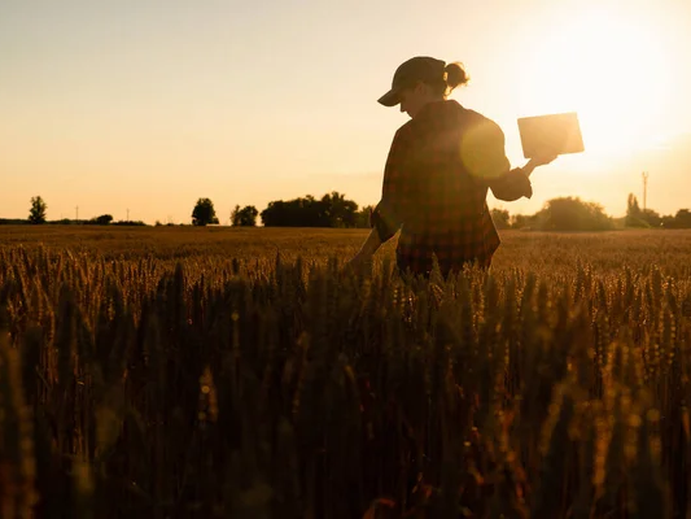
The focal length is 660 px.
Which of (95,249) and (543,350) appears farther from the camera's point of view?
(95,249)

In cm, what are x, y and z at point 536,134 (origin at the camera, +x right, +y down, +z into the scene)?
(129, -85, 450)

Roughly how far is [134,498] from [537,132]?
408 centimetres

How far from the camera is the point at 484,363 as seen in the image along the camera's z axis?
3.32 feet

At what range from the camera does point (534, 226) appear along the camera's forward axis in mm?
46602

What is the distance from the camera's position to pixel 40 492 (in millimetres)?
819

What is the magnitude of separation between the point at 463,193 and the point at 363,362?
13.1ft

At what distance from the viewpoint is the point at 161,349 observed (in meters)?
1.06

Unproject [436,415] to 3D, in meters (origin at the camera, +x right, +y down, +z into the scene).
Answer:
(0.16, 0.27, 1.14)

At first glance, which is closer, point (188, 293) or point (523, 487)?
point (523, 487)

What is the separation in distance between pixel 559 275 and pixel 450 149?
4.09 feet

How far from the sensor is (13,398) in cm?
56

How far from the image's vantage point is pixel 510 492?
2.92ft

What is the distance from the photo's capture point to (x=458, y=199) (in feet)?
16.8

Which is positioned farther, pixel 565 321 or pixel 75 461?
pixel 565 321

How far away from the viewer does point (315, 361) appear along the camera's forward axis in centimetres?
87

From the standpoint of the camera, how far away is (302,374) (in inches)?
34.4

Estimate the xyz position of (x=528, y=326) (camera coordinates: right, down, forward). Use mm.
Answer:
(297, 108, 1075)

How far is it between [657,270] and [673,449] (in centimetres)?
115

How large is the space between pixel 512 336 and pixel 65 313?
952mm

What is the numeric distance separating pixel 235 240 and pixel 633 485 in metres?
19.1

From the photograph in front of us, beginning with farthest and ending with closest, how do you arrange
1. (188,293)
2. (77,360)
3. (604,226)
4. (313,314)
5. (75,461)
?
1. (604,226)
2. (188,293)
3. (77,360)
4. (313,314)
5. (75,461)

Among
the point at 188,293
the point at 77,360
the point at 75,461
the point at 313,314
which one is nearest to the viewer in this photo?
the point at 75,461
